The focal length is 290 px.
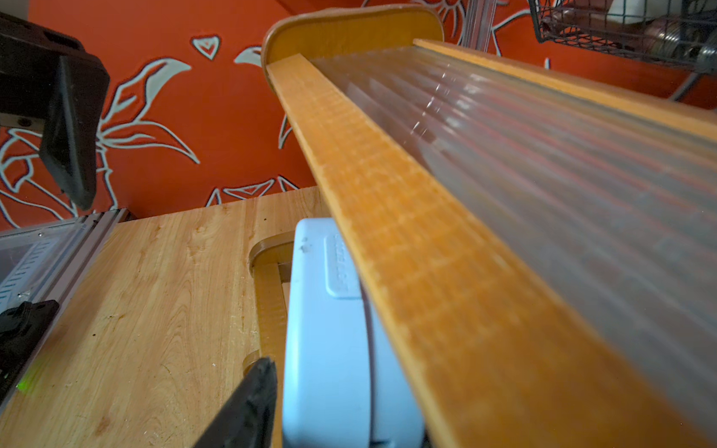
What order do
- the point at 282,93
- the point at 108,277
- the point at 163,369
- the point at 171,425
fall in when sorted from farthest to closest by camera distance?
the point at 108,277 → the point at 163,369 → the point at 171,425 → the point at 282,93

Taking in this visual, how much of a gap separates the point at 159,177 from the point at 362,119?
623mm

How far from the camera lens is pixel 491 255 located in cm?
4.1

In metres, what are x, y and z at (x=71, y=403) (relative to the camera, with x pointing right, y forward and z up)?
(-0.312, 0.304, -0.182)

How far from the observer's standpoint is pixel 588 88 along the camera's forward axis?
0.09 meters

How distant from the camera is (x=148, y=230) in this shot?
512mm

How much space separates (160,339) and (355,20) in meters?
0.40

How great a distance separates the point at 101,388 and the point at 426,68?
440 mm

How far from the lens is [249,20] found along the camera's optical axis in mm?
444

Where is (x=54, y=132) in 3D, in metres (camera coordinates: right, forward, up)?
(-0.183, 0.160, 0.051)

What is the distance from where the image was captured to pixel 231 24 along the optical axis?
441 millimetres

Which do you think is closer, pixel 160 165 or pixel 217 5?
pixel 217 5

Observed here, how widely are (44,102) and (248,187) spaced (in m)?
0.46

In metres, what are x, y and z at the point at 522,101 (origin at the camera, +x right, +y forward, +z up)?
(0.056, 0.100, 0.040)

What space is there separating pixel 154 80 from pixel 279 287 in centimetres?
46.5

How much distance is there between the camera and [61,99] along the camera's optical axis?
154 millimetres

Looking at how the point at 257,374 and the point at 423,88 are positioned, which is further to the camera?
the point at 423,88

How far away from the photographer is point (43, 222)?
53.9 cm

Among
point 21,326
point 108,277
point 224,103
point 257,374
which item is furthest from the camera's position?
point 224,103

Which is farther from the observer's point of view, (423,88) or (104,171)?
(104,171)

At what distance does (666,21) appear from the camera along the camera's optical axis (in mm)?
181

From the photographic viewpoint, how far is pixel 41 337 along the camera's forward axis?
0.36m

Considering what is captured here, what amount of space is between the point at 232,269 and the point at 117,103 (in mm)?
339
